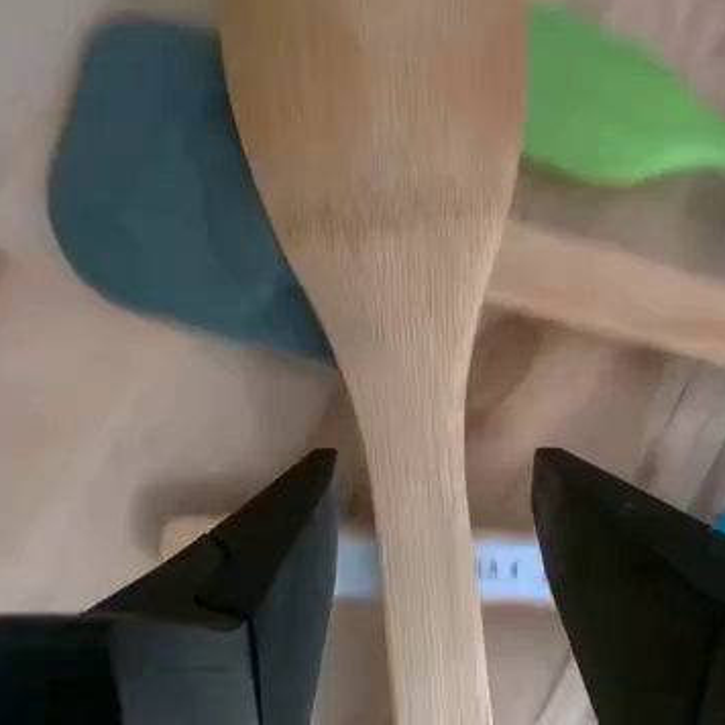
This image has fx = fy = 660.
If the camera were pointing due south, would the green spatula at pixel (x=636, y=123) be west or east of the wooden slotted spoon at pixel (x=371, y=178)? -> West.
In the camera view, does sliding the wooden slotted spoon at pixel (x=371, y=178) toward the green spatula at pixel (x=636, y=123) mean moving it left or right? -> Right.
